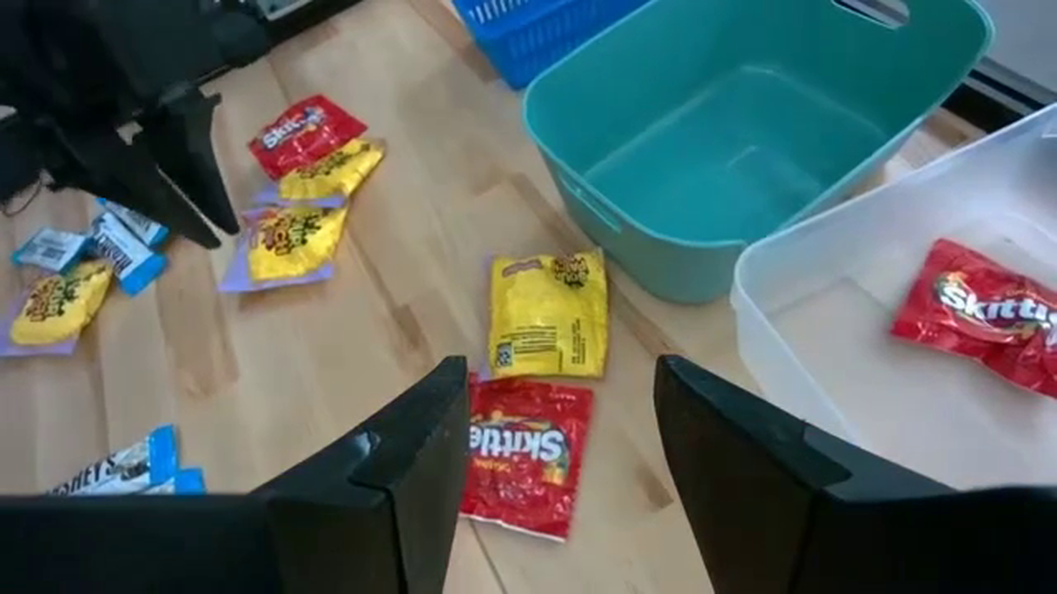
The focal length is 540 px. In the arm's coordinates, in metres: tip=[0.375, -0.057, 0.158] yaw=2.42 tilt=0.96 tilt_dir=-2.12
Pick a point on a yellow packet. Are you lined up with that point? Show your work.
Yellow packet: pixel (549, 335)
Going straight down, the gripper lands at: (635, 528)
Gap right in the image ≈ -0.032 m
Gap up in the image ≈ 0.091 m
Image right, in the arm's axes = (cos(yaw), sin(yaw)) = (cos(2.42), sin(2.42)) = (-0.751, 0.661)
Image up, in the arm's axes = (-sin(yaw), cos(yaw)) = (-0.661, -0.751)
Move = gap right × image right + gap up × image up = -0.032 × (-0.751, 0.661) + 0.091 × (-0.661, -0.751) = (-0.036, -0.089) m
Target = tip + move = (0.375, -0.057) + (-0.036, -0.089) = (0.339, -0.146) m
Length of the move = √((-0.036)² + (-0.089)²) = 0.096 m
Lined up (within 0.02 m)? 0.096 ≥ 0.02, so no
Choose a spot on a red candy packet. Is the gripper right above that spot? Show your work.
Red candy packet: pixel (530, 414)
Going straight down, the gripper lands at: (635, 528)
Gap right in the image ≈ -0.045 m
Gap up in the image ≈ 0.054 m
Image right, in the arm's axes = (cos(yaw), sin(yaw)) = (cos(2.42), sin(2.42)) = (-0.751, 0.661)
Image up, in the arm's axes = (-sin(yaw), cos(yaw)) = (-0.661, -0.751)
Move = gap right × image right + gap up × image up = -0.045 × (-0.751, 0.661) + 0.054 × (-0.661, -0.751) = (-0.002, -0.070) m
Target = tip + move = (0.375, -0.057) + (-0.002, -0.070) = (0.373, -0.127) m
Length of the move = √((-0.002)² + (-0.070)²) = 0.070 m
Lined up (within 0.02 m)? 0.070 ≥ 0.02, so no
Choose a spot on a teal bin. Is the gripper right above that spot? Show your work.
Teal bin: pixel (714, 121)
Going straight down, the gripper lands at: (635, 528)
Gap right in the image ≈ 0.078 m
Gap up in the image ≈ 0.238 m
Image right, in the arm's axes = (cos(yaw), sin(yaw)) = (cos(2.42), sin(2.42)) = (-0.751, 0.661)
Image up, in the arm's axes = (-sin(yaw), cos(yaw)) = (-0.661, -0.751)
Move = gap right × image right + gap up × image up = 0.078 × (-0.751, 0.661) + 0.238 × (-0.661, -0.751) = (-0.216, -0.127) m
Target = tip + move = (0.375, -0.057) + (-0.216, -0.127) = (0.159, -0.184) m
Length of the move = √((-0.216)² + (-0.127)²) = 0.251 m
Lined up (within 0.02 m)? 0.251 ≥ 0.02, so no
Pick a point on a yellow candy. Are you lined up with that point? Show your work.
Yellow candy: pixel (294, 238)
Going straight down, the gripper lands at: (635, 528)
Gap right in the image ≈ -0.199 m
Gap up in the image ≈ 0.181 m
Image right, in the arm's axes = (cos(yaw), sin(yaw)) = (cos(2.42), sin(2.42)) = (-0.751, 0.661)
Image up, in the arm's axes = (-sin(yaw), cos(yaw)) = (-0.661, -0.751)
Move = gap right × image right + gap up × image up = -0.199 × (-0.751, 0.661) + 0.181 × (-0.661, -0.751) = (0.030, -0.267) m
Target = tip + move = (0.375, -0.057) + (0.030, -0.267) = (0.405, -0.324) m
Length of the move = √(0.030² + (-0.267)²) = 0.269 m
Lined up (within 0.02 m)? 0.269 ≥ 0.02, so no
